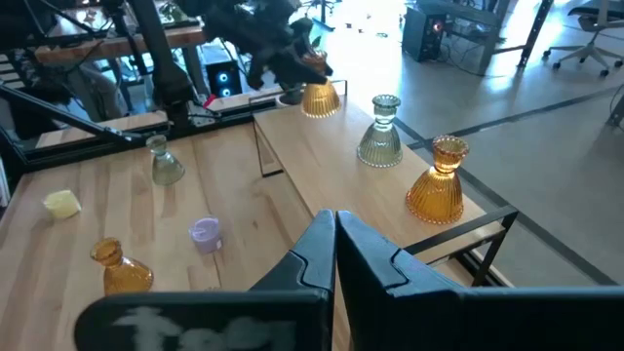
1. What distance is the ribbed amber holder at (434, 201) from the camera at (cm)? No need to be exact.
Roughly 37cm.
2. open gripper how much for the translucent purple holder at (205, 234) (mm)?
roughly 43mm
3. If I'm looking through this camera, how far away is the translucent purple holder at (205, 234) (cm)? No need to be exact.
Close to 51cm.
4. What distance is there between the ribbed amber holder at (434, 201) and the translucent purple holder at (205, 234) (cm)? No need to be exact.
About 35cm.
